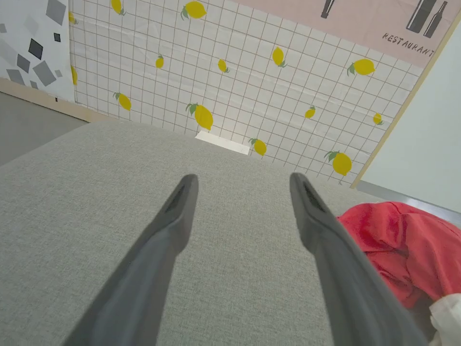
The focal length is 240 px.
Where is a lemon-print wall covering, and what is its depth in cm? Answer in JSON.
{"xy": [191, 66], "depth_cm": 85.7}
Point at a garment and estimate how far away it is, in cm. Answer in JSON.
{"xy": [430, 261], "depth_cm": 22.8}
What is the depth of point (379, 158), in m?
1.100
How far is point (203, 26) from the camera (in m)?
0.786
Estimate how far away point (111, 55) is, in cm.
88.3
